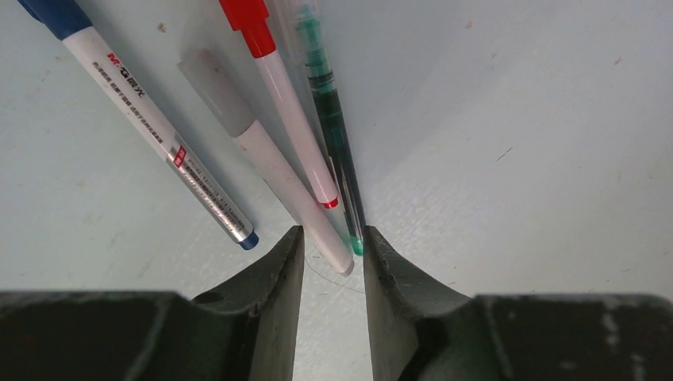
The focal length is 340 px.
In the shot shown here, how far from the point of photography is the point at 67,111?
11.9cm

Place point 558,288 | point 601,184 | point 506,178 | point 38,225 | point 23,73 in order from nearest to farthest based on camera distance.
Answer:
1. point 23,73
2. point 38,225
3. point 506,178
4. point 601,184
5. point 558,288

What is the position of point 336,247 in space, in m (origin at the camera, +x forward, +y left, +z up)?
(0.169, 0.001, -0.028)

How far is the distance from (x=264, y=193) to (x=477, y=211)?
0.387 ft

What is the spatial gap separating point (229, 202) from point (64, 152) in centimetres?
6.2

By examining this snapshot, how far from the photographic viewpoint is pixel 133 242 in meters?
0.15

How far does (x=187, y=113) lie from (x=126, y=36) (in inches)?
1.20

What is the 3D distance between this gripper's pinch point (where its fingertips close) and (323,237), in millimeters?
16

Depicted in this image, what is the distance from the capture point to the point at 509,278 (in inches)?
9.05

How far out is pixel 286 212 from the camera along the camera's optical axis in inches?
6.29

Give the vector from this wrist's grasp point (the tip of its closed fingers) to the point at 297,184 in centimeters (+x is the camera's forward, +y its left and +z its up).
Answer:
(0.5, 1.6, 2.1)

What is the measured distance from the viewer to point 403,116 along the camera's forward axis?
15.1 centimetres

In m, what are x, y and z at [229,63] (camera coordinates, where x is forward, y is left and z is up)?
(0.124, 0.040, 0.047)

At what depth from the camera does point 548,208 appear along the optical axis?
0.20 metres

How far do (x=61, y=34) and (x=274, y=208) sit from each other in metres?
0.10

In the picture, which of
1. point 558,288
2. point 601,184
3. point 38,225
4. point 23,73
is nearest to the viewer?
point 23,73

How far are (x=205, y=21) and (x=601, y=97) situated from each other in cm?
18.8

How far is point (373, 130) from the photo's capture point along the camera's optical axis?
0.496 feet

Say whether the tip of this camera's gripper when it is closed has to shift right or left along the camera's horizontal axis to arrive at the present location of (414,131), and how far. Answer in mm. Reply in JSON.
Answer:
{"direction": "right", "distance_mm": 37}

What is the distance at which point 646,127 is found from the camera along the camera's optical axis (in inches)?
7.48

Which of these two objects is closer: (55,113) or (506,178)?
(55,113)

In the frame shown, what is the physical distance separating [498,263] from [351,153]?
133 millimetres

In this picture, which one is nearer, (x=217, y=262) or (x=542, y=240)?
(x=217, y=262)

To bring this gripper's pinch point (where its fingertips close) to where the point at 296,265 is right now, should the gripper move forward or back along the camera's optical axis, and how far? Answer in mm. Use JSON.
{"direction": "back", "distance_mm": 34}

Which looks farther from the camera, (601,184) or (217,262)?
(601,184)

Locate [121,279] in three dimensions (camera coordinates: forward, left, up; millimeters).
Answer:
(159, 103, -42)

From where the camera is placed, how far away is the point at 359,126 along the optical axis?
149 mm
